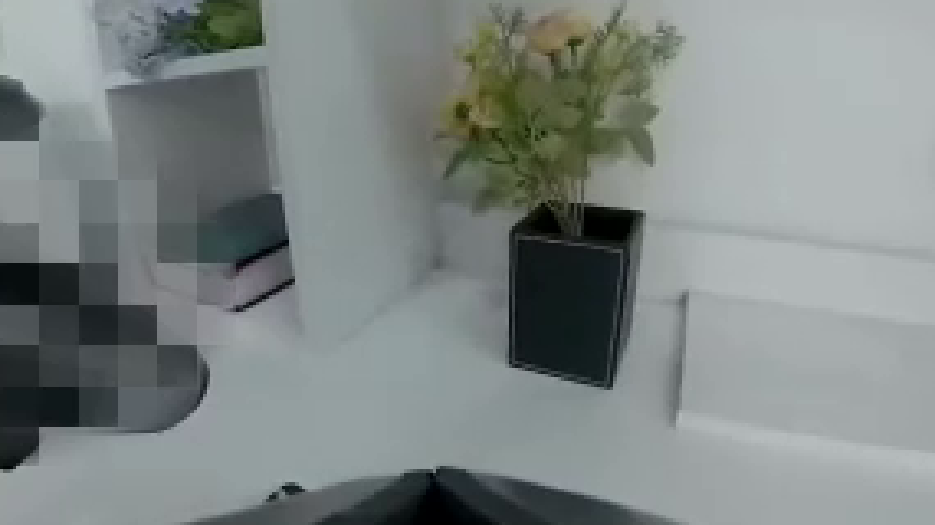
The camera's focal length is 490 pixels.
To fit around the vase located at [569, 287], the fingers should spread 9.1 cm.
The distance from the camera to the vase located at [569, 287] is 34.8 cm.
